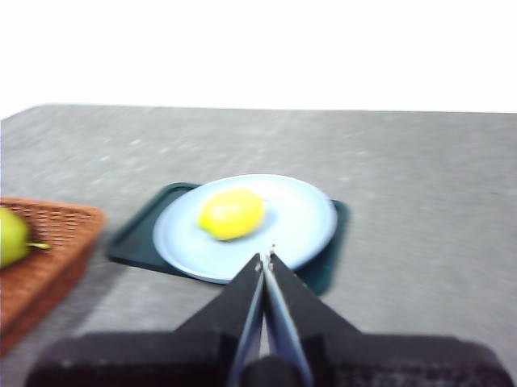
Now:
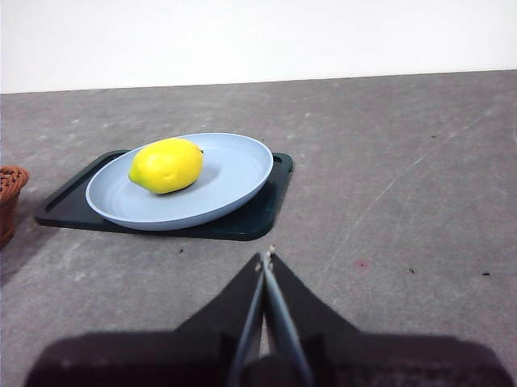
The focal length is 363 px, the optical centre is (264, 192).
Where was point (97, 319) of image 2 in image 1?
hidden
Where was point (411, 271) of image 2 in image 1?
hidden
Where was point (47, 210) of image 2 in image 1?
[116, 246]
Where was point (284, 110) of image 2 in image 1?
[337, 145]
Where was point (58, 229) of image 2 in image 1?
[128, 267]
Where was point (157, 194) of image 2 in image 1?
[219, 240]
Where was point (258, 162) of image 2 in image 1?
[316, 212]
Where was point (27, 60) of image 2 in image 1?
[89, 75]
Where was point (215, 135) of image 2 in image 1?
[272, 177]
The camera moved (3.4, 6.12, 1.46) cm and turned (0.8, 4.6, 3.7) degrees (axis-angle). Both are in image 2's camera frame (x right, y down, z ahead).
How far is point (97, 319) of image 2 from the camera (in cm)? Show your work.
In image 1: hidden, so can't triangulate
Depth by eye ≈ 27.3 cm
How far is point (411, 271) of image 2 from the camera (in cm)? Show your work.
In image 1: hidden, so can't triangulate
Depth by eye ≈ 28.1 cm
